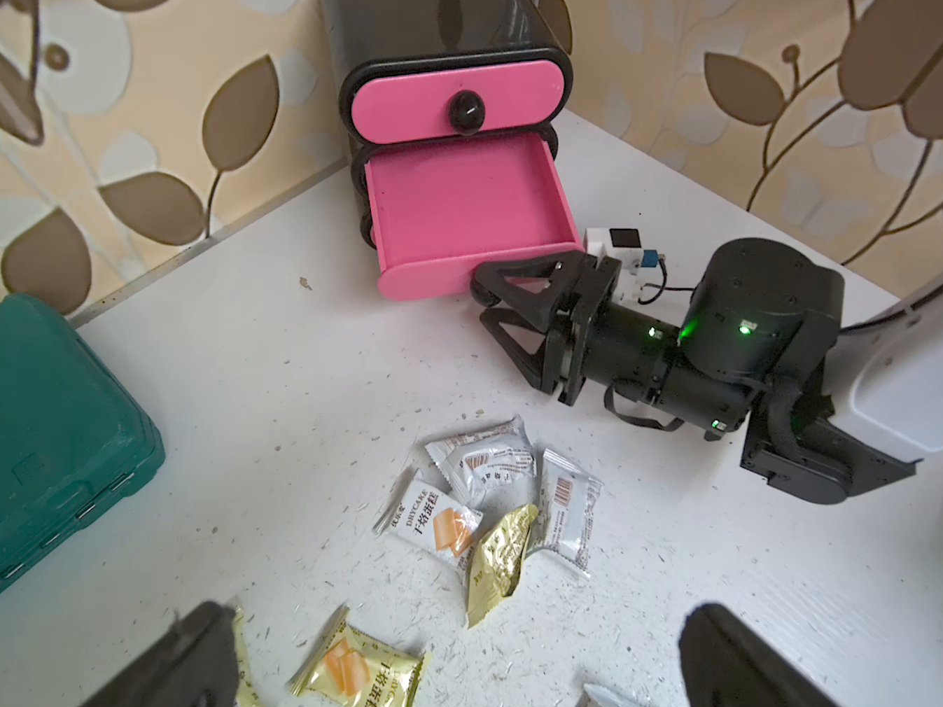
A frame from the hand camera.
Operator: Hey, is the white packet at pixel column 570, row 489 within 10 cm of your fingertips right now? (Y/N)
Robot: N
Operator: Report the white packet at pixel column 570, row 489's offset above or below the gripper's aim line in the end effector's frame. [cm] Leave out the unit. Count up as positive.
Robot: -16.1
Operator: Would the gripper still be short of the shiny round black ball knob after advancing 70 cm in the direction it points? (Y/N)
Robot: N
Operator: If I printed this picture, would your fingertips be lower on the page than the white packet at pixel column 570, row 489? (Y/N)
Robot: Y
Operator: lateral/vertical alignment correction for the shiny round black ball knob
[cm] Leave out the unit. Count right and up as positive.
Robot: +0.4, +9.0
